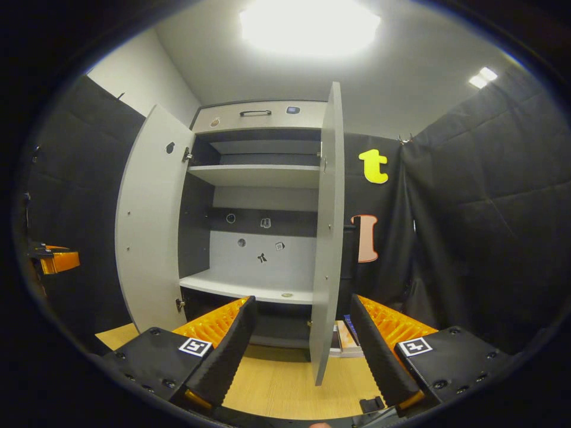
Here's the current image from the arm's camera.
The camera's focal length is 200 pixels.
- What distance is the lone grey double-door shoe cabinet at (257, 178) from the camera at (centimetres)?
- It's roughly 68.3 cm from the lens.
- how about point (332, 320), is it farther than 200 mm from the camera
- yes
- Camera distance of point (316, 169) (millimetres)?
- Around 543 mm.
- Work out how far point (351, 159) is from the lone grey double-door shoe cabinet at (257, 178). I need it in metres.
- Roughly 0.772 m in a straight line.
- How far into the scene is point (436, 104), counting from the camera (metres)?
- About 0.903 m.
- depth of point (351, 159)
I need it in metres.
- Looks like 1.171 m.
